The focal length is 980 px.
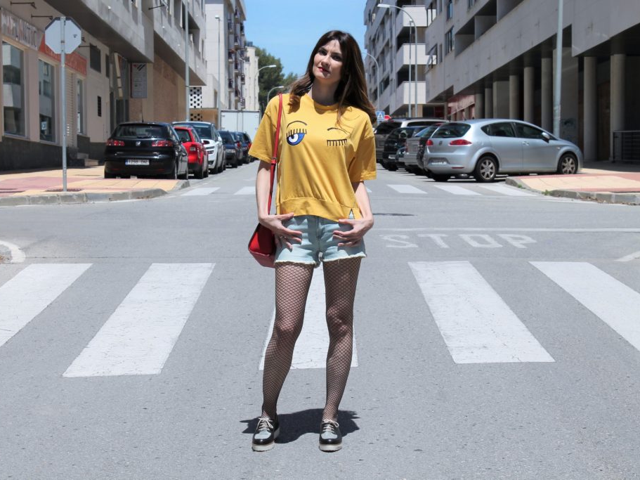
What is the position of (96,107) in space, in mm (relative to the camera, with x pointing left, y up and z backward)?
(9166, 5419, -40152)

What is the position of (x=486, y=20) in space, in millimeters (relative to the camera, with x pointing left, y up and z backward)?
(-8833, 11629, -52004)

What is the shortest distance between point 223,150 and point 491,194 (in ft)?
53.3

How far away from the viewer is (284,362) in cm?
429

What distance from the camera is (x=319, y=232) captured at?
13.8 ft

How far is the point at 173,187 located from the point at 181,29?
39731mm

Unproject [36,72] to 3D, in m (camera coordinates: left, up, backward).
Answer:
(9.00, 5.31, -31.09)

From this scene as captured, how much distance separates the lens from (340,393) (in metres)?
4.35

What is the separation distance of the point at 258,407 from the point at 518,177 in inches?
751

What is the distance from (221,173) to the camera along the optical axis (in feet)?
107

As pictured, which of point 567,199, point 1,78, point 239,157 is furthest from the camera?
point 239,157

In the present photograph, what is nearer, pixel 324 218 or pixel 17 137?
pixel 324 218

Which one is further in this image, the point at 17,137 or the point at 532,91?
the point at 532,91

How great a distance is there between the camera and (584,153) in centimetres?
3654

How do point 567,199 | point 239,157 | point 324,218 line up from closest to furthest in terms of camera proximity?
point 324,218 < point 567,199 < point 239,157

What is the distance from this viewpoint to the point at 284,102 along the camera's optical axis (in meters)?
4.25

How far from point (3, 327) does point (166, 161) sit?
1687cm

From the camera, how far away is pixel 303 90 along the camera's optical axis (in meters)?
4.29

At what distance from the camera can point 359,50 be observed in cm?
433

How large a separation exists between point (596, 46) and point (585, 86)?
4.00 m

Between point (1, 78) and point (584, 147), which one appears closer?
point (1, 78)

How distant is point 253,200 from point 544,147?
10226 mm

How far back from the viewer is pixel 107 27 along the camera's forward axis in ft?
118
